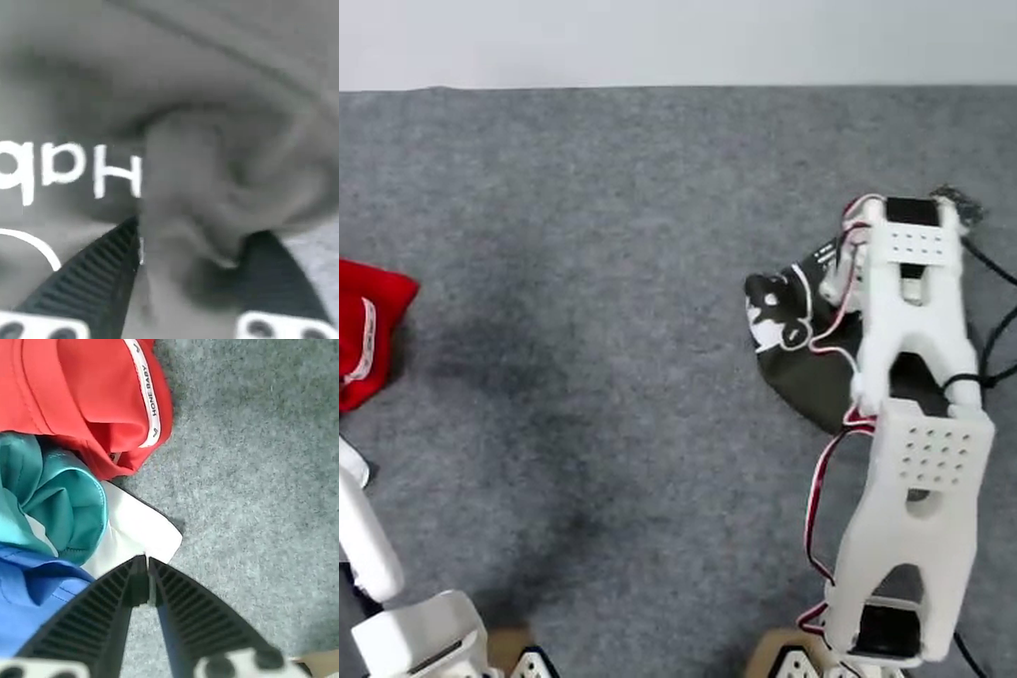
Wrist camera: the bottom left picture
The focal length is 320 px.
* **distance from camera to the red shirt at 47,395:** 0.140 m
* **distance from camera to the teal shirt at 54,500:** 0.190 m
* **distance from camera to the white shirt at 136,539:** 0.242 m
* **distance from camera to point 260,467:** 0.223 m
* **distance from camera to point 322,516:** 0.227 m
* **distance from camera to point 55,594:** 0.169 m
